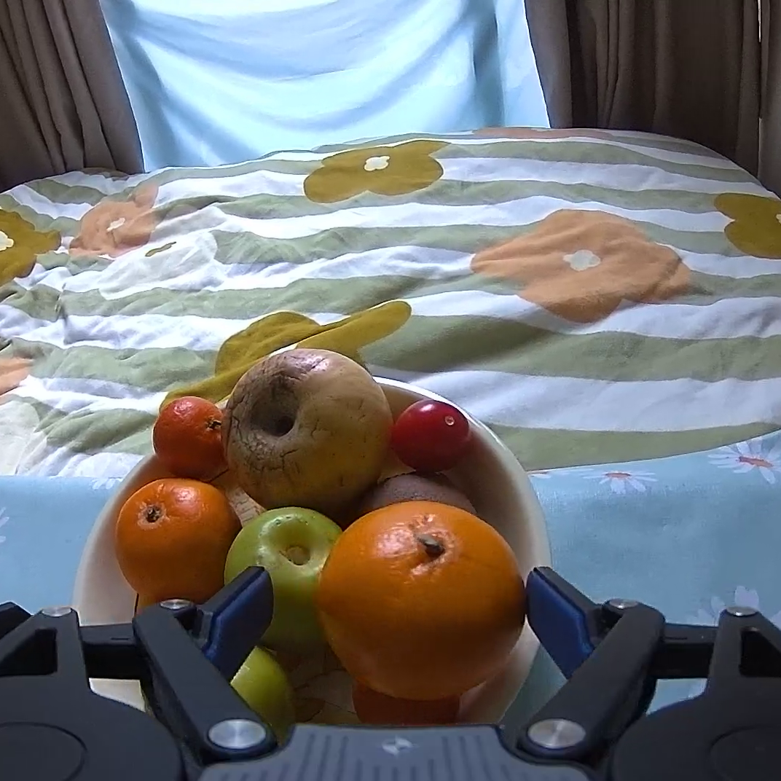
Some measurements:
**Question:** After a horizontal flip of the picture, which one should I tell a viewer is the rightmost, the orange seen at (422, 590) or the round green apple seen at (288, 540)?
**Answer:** the round green apple

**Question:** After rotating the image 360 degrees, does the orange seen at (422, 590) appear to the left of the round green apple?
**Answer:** no

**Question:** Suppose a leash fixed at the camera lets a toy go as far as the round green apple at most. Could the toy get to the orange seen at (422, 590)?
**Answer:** yes

